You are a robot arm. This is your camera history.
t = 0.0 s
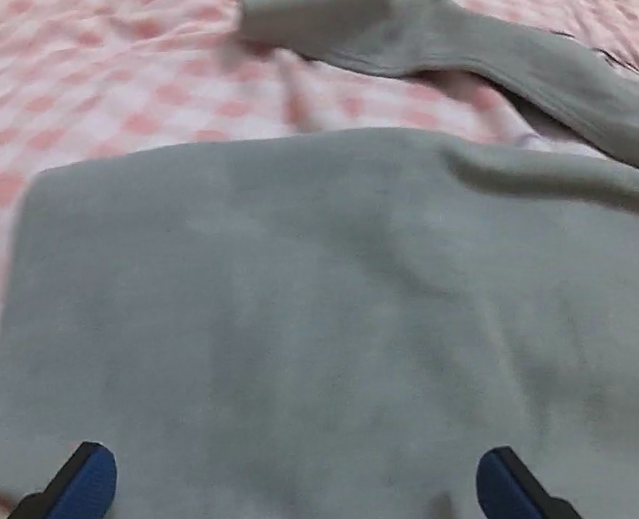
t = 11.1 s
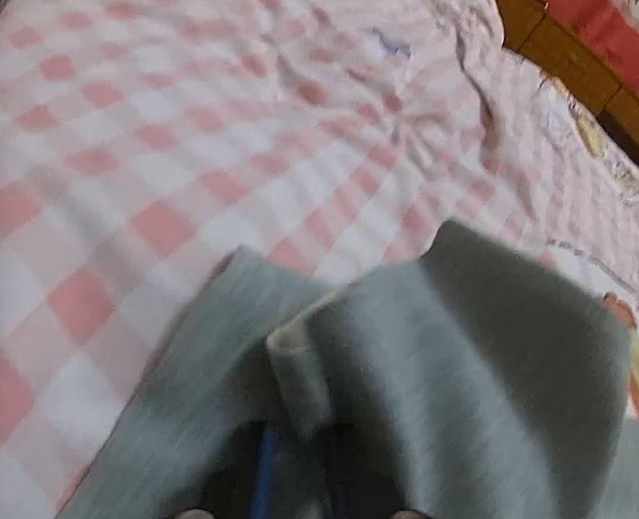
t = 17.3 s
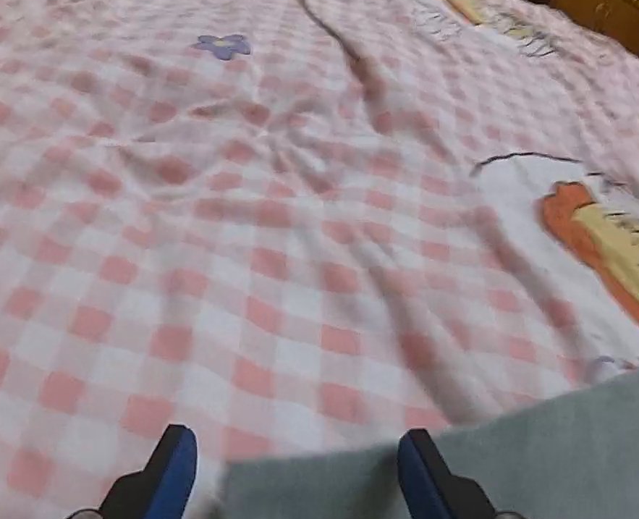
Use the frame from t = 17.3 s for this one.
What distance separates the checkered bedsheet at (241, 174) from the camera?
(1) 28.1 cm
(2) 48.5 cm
1
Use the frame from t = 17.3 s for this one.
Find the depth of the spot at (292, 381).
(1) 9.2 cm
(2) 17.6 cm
2
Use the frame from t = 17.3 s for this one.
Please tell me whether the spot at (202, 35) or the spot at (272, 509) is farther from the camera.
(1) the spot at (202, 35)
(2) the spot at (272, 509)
1
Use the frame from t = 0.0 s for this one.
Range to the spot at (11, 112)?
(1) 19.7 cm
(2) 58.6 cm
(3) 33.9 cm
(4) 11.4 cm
1
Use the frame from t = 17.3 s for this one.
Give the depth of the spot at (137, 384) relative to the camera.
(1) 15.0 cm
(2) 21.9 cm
1
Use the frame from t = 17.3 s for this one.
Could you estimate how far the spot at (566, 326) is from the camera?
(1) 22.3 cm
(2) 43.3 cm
1
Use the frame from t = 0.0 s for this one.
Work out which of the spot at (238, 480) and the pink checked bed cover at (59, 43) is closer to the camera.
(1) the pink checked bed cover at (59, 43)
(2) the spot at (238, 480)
2
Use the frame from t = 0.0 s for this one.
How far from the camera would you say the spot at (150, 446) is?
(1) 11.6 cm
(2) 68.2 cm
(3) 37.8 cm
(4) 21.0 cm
1
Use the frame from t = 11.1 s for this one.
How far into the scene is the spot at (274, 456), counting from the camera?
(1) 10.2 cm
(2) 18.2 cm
1
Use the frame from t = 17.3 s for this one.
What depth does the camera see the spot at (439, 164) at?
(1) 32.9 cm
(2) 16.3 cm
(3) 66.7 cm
1
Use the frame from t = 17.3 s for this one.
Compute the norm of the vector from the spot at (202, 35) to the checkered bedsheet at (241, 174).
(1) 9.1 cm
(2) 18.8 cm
2
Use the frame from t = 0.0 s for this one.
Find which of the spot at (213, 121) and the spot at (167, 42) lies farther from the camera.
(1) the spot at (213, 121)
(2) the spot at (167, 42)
2
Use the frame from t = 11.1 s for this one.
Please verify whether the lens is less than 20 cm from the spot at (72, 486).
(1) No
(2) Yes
2
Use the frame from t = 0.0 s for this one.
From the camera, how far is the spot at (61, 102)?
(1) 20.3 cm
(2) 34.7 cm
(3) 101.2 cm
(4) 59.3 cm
1
